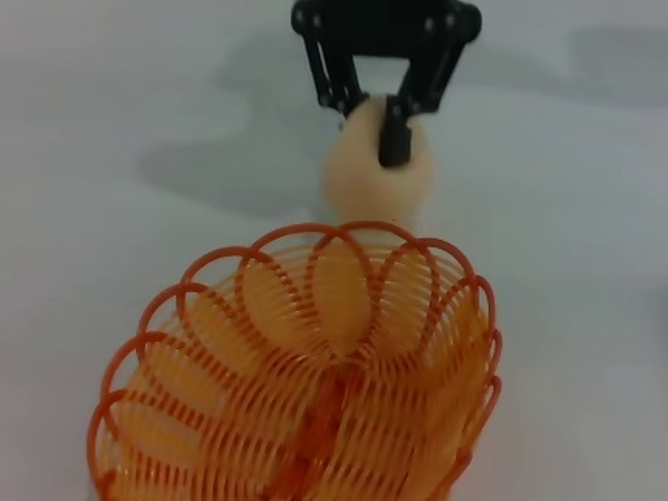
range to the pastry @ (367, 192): 44 cm
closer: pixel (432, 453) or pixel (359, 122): pixel (432, 453)
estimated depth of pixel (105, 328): 43 cm
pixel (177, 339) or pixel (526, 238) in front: pixel (177, 339)
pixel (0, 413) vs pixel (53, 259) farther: pixel (53, 259)
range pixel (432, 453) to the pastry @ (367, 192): 14 cm
